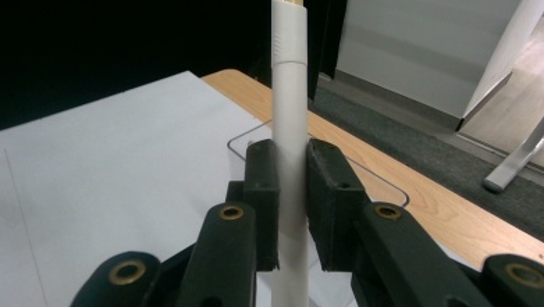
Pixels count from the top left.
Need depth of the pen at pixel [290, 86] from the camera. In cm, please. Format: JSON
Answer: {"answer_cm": 9.4}
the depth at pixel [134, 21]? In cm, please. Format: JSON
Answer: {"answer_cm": 78.1}
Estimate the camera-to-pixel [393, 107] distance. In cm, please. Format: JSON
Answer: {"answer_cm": 165.9}
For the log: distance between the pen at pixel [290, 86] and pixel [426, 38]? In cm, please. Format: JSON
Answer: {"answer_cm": 157.5}
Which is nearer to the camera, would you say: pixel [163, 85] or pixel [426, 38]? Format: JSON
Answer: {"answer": "pixel [163, 85]"}
